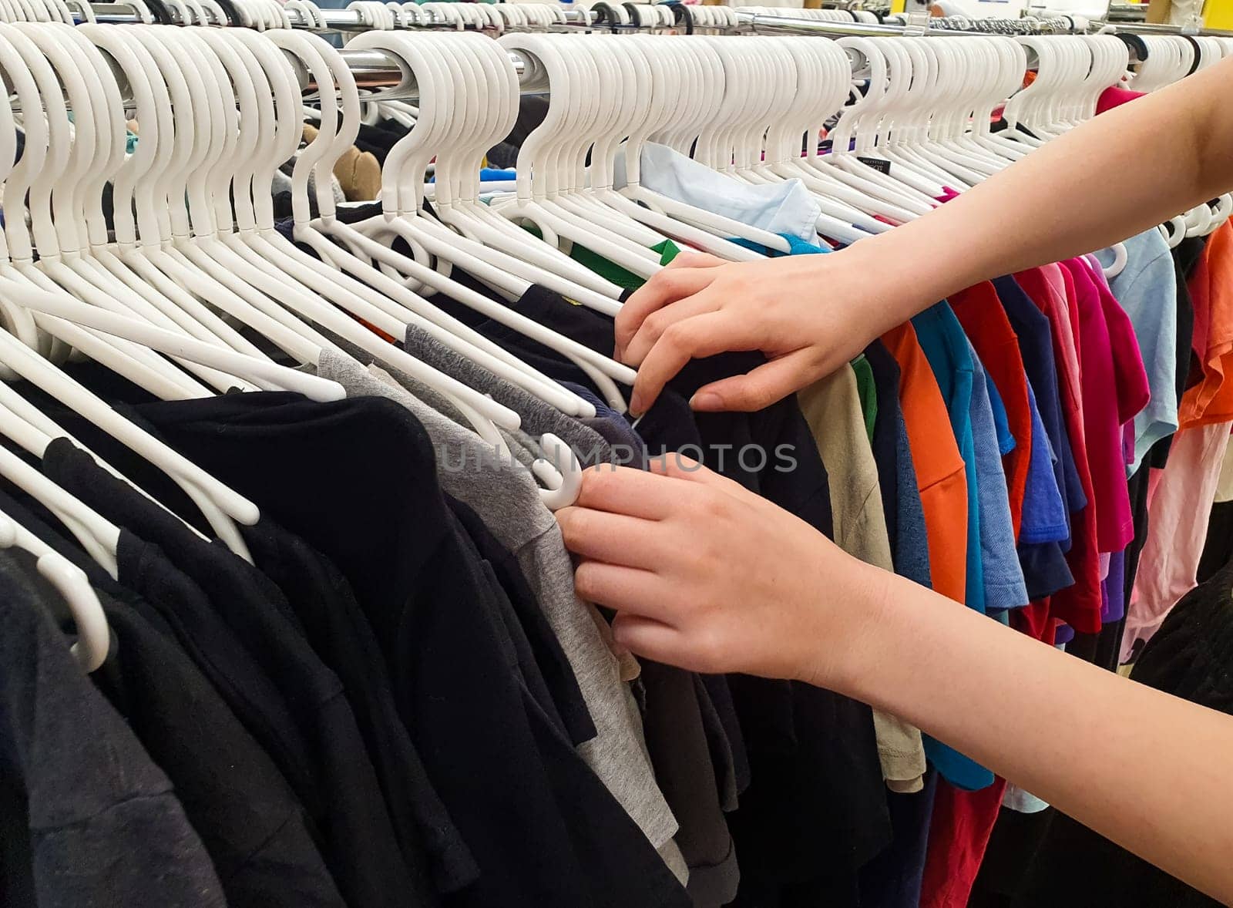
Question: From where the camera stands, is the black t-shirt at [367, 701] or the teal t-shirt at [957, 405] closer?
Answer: That would be the black t-shirt.

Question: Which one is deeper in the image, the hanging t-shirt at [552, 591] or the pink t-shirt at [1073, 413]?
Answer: My answer is the pink t-shirt.

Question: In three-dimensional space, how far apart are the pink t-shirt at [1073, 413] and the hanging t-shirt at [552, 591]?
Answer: That's roughly 610 millimeters.

